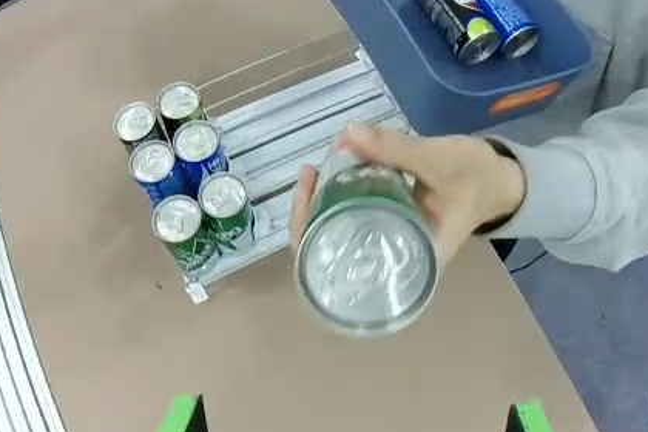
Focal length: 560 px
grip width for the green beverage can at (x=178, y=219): 4.7 cm
